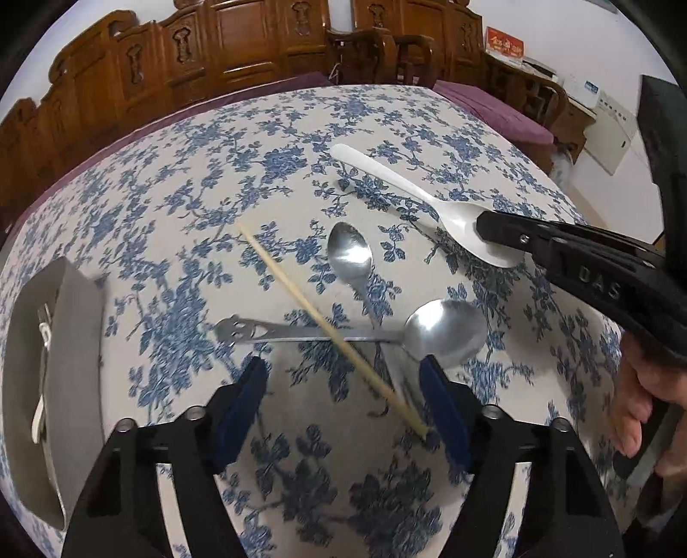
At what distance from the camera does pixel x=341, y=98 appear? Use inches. 14.3 in
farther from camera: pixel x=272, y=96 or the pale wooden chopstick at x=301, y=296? pixel x=272, y=96
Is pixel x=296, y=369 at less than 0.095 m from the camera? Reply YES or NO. NO
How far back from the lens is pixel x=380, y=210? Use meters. 0.209 m
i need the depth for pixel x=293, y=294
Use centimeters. 16.7 cm
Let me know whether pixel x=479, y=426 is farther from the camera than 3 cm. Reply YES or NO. YES
